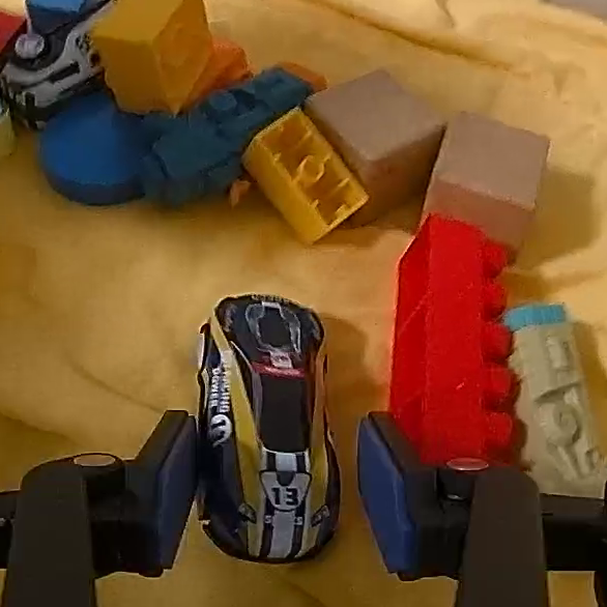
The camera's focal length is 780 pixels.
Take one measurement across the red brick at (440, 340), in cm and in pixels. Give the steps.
Physical size ~ 2.9 cm
Edge pixels: (391, 343), (510, 337)
Apparent size = sqrt((510 - 391)**2 + (343 - 337)**2) = 119 px
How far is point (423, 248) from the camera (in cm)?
18.8
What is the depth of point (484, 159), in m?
0.20
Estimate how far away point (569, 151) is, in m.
0.23
